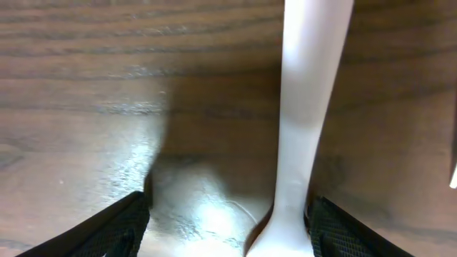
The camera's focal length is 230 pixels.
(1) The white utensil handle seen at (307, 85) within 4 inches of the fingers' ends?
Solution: Yes
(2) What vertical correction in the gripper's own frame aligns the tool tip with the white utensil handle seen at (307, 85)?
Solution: 2.0 inches up
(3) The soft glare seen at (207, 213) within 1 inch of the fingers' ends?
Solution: Yes
